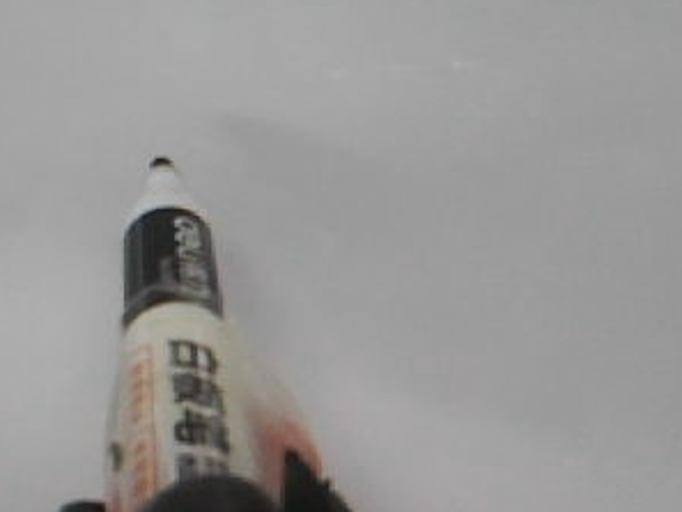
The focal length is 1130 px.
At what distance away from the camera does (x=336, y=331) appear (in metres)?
0.246

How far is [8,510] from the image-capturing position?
29.3cm

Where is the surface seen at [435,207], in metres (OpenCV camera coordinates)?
(0.018, -0.010, 0.230)

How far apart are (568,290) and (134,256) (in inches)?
3.86

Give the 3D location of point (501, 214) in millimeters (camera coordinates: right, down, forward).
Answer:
(31, -8, 226)

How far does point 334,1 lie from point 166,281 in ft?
0.289

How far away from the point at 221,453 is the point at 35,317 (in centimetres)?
15.8

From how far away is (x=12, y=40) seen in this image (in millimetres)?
243

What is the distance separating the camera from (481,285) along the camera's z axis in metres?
0.233

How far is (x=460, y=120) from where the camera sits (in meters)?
0.222

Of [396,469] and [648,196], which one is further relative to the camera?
[396,469]

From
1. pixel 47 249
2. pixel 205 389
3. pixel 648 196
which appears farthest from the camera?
pixel 47 249

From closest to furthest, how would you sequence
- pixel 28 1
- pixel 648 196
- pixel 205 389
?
pixel 205 389, pixel 648 196, pixel 28 1

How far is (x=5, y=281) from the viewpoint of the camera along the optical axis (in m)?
0.267

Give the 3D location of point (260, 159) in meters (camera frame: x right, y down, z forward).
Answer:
(-0.017, -0.020, 0.237)

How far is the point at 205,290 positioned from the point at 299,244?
87 millimetres

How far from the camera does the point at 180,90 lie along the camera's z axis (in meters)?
0.236

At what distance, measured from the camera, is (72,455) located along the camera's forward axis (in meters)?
0.280

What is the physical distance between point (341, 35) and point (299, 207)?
3.7 centimetres

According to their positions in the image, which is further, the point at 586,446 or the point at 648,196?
the point at 586,446

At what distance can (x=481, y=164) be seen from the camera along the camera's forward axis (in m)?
0.224

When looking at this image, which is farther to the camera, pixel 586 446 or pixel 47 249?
pixel 47 249
